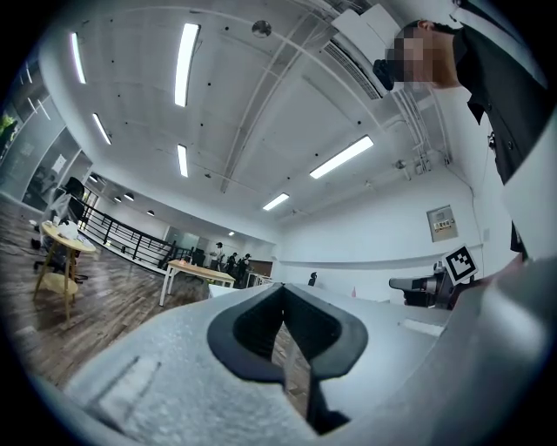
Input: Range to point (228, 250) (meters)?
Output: 5.439 meters
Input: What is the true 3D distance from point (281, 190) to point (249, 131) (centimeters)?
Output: 195.9 centimeters
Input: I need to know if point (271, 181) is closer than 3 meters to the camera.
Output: no
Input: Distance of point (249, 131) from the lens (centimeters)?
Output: 218.4 centimeters
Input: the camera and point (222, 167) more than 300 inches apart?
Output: no
